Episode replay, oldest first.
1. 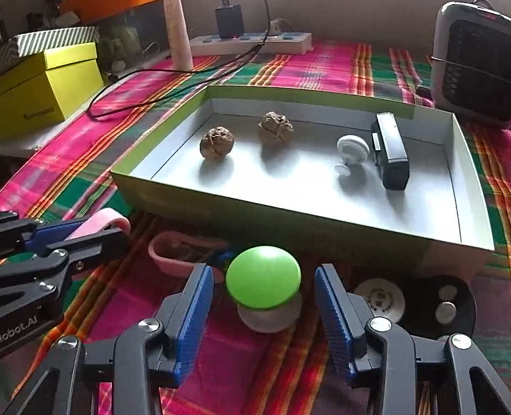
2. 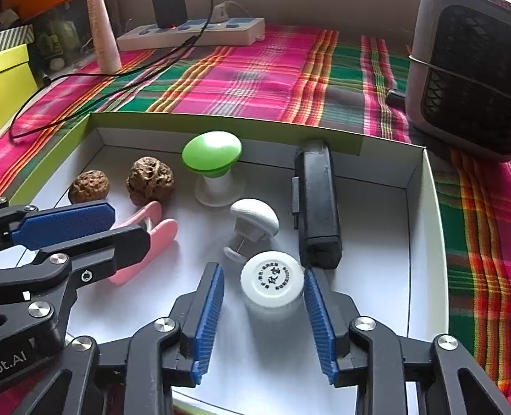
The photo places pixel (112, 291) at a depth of 13.0 cm.
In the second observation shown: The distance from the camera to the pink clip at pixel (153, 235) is 13.2 cm.
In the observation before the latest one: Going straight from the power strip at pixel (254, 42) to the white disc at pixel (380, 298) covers 45.9 cm.
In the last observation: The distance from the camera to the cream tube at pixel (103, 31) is 28.0 cm.
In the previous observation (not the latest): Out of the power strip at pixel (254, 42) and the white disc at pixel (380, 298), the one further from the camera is the power strip.
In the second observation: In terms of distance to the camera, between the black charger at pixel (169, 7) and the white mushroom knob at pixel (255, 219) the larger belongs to the black charger.
